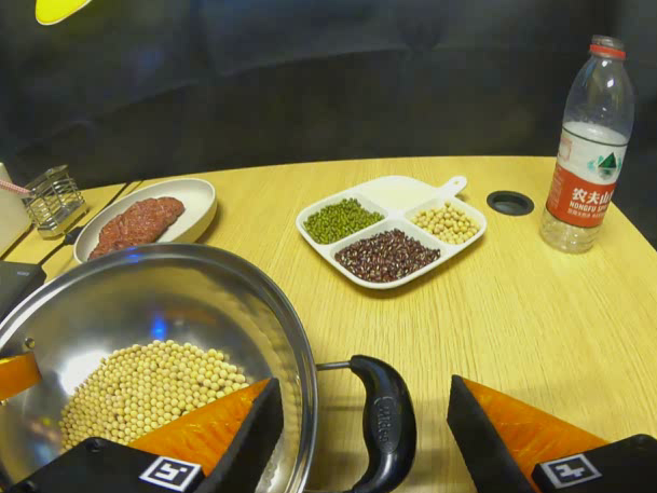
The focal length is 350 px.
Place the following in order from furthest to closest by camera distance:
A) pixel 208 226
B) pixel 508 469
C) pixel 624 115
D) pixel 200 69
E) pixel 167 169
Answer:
1. pixel 167 169
2. pixel 200 69
3. pixel 208 226
4. pixel 624 115
5. pixel 508 469

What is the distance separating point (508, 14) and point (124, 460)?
24.40 inches

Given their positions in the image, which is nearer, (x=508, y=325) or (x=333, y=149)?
(x=508, y=325)

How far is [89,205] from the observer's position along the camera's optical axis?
56.0 centimetres

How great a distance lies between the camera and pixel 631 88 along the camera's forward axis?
0.172 metres

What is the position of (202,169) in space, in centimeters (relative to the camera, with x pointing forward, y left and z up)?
(62.0, 24.4, 16.4)

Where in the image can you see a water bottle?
(590, 147)

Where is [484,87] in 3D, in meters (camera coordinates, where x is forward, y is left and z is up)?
(0.437, -0.232, 0.275)

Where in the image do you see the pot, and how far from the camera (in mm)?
[147, 303], 260 mm

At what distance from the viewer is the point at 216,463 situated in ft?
0.262

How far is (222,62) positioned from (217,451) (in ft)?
1.918

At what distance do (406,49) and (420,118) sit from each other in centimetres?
12.7

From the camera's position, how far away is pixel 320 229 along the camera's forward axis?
14.03 inches

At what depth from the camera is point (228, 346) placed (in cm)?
23.4

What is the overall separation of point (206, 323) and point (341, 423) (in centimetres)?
12.9

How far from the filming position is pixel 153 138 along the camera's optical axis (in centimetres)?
58.9

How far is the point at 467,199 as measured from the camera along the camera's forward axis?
0.389 metres

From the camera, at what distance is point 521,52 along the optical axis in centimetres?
38.3

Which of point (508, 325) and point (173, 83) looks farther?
point (173, 83)
